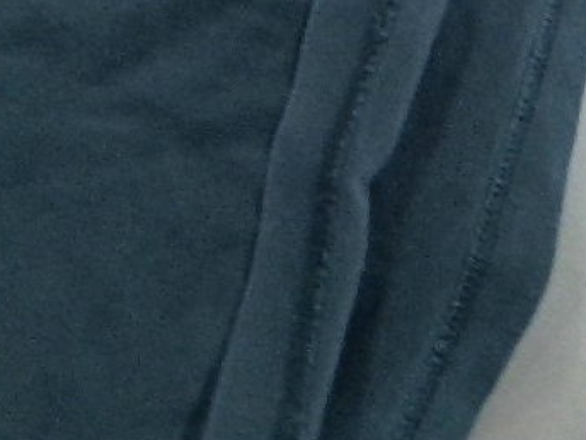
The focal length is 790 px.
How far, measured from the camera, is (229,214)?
19.3cm

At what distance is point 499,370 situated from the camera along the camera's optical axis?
0.197 metres

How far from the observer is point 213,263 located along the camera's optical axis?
0.632ft

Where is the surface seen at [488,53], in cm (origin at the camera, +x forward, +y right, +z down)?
(19.7, 5.0, -4.3)

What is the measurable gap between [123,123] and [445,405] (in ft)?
0.344

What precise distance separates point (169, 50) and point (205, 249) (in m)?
0.050

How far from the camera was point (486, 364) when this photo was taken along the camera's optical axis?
19.6 centimetres

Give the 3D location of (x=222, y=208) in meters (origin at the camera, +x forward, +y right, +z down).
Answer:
(0.193, -0.017, -0.003)

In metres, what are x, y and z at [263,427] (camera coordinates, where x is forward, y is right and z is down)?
(0.189, -0.007, 0.048)

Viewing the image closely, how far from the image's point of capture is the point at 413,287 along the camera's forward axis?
19.3 centimetres

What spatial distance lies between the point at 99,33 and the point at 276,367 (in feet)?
0.298

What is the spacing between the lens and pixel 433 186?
19.5 centimetres

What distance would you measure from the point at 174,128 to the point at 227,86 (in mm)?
17

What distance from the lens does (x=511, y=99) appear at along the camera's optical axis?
0.648 feet

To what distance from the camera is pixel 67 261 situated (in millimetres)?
189

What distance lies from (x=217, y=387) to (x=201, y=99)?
0.069 m

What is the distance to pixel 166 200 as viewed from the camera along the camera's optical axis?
0.192 meters

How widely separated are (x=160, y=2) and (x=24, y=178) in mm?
53
